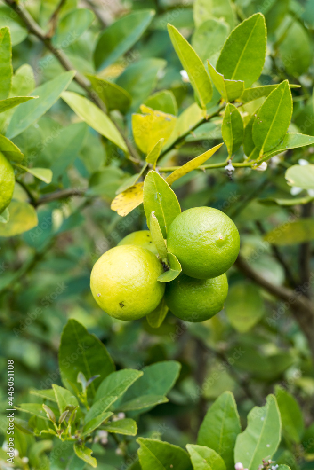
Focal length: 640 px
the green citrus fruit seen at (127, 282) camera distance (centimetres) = 36.4
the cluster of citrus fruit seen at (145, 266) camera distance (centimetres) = 37.2
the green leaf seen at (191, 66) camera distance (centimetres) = 41.4
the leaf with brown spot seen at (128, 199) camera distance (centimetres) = 40.7
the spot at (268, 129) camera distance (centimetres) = 40.0
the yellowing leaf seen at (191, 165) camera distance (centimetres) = 38.6
